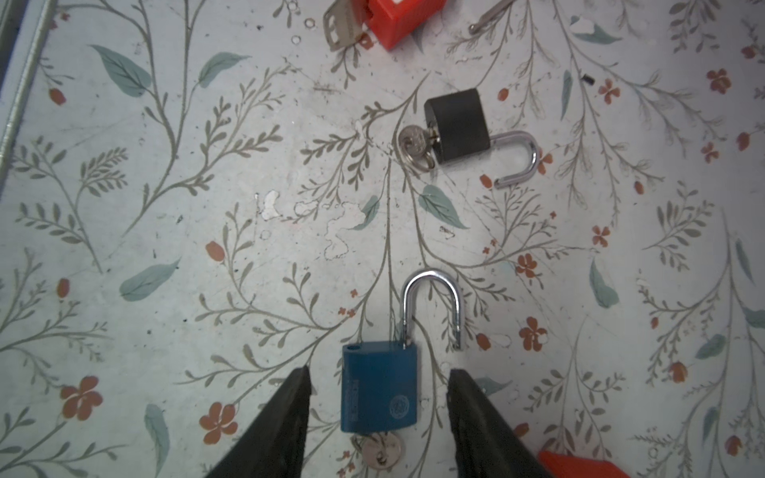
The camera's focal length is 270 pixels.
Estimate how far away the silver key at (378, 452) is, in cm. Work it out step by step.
Real span ≈ 2.1 cm
Opposite edges: (362, 457), (402, 447)
Span in pixels = √((402 - 362)² + (457 - 447)²) = 41 px
Distance = focal length · real span / span in pixels = 270 · 2.1 / 41 = 13.8 cm
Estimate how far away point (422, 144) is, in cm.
14.2
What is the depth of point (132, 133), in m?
0.135
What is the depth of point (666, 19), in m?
0.171
